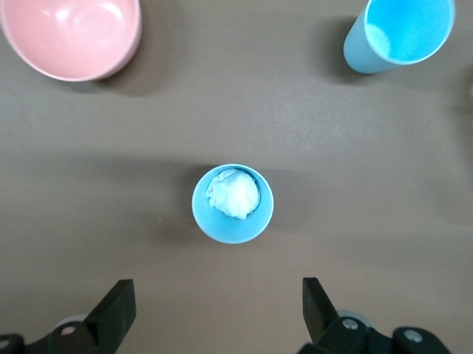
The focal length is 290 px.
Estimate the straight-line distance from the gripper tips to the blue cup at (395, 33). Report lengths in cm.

Looks like 31.7 cm.

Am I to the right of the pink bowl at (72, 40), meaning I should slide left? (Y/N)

Y

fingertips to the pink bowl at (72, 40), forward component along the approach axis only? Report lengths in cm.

17.5 cm more.

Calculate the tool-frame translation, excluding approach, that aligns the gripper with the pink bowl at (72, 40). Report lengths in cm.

The gripper should go 17.0 cm to the left and 19.4 cm up.

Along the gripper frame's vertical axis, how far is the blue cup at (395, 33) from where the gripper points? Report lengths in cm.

For the arm to point straight at the blue cup at (395, 33), its up/down shift in gripper coordinates is 19.9 cm up.

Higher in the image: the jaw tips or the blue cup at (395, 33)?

In the image, the blue cup at (395, 33) appears higher than the jaw tips.

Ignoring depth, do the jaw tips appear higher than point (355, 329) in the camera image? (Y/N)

Y.

